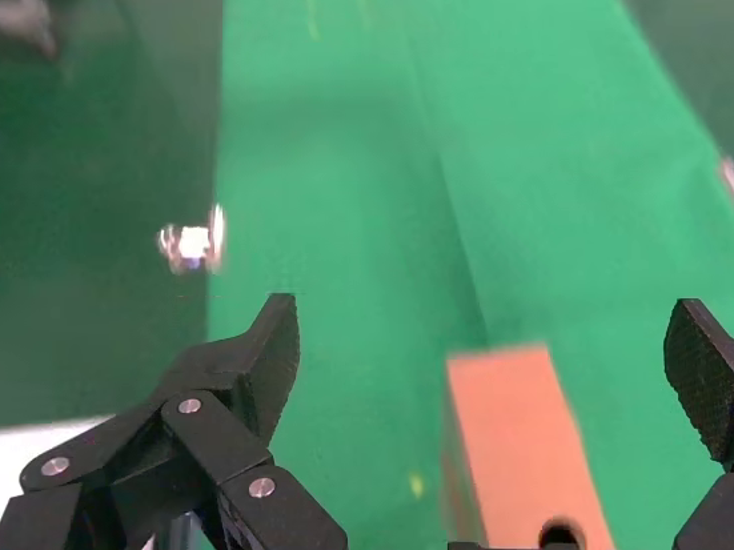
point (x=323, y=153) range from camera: 70 cm
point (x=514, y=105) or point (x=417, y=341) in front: point (x=417, y=341)
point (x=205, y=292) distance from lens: 62 cm
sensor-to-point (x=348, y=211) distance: 65 cm
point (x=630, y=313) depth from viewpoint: 50 cm
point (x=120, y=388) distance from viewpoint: 57 cm
